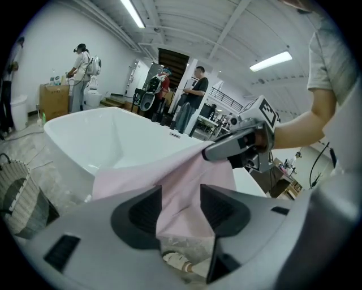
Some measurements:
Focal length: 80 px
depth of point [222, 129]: 347cm
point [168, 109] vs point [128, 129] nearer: point [128, 129]
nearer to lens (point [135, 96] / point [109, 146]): point [109, 146]
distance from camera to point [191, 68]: 284cm
